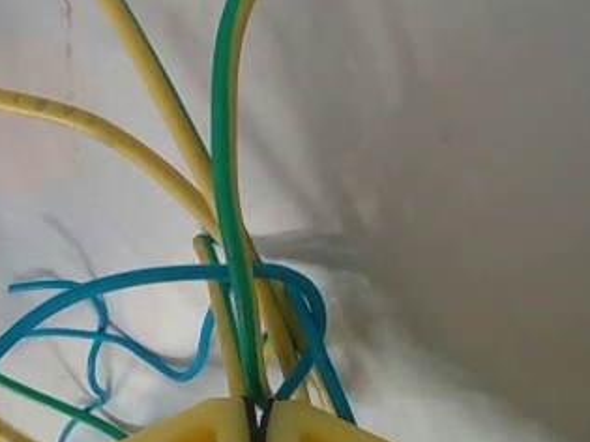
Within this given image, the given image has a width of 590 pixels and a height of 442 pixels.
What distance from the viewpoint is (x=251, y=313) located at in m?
0.093

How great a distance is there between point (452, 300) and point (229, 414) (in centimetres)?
3.0

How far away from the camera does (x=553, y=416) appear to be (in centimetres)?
8.9

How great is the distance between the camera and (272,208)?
0.108 metres

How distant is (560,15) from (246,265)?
0.152 feet

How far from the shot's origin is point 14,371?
26.2 cm

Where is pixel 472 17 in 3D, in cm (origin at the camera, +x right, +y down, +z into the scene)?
(1.7, -2.0, 7.1)

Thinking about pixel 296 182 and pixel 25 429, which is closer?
pixel 296 182

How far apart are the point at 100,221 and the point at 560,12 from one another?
109 mm

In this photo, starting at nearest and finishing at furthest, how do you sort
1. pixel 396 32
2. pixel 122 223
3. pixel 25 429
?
1. pixel 396 32
2. pixel 122 223
3. pixel 25 429

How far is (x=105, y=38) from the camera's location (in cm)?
11.8

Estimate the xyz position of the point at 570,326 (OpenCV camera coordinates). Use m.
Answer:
(0.029, 0.011, 0.081)

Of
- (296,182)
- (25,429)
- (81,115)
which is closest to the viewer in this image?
(296,182)

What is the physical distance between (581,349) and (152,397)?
0.119 m

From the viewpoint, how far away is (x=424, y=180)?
8.5 cm

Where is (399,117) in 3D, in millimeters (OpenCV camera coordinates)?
(12, -12, 83)

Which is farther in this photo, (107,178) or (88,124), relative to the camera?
(107,178)

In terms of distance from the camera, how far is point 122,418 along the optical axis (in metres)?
0.200

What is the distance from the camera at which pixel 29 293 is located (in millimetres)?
209

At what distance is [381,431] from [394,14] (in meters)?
0.066

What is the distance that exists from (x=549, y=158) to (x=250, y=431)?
4.3cm

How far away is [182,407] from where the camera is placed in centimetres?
16.7

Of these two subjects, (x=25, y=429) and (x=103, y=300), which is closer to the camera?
(x=103, y=300)
